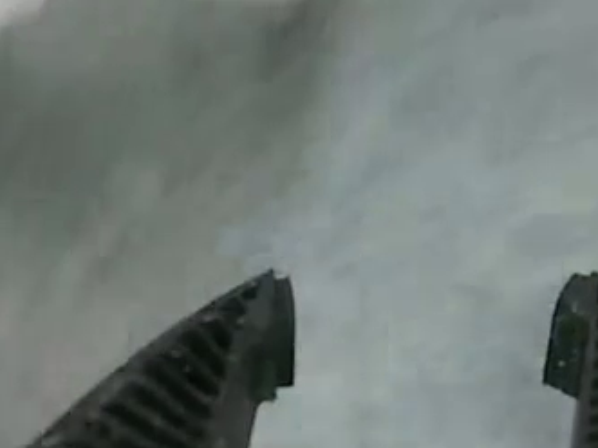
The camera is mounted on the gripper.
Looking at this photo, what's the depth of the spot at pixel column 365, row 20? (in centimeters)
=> Roughly 22.9 centimeters
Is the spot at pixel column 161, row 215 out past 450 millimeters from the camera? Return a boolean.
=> False
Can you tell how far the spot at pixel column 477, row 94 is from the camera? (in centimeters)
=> Roughly 23.5 centimeters
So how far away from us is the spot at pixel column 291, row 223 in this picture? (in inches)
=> Roughly 9.4 inches
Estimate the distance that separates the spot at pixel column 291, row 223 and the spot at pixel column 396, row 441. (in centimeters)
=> Roughly 7.6 centimeters
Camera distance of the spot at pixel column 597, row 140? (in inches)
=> Roughly 9.5 inches
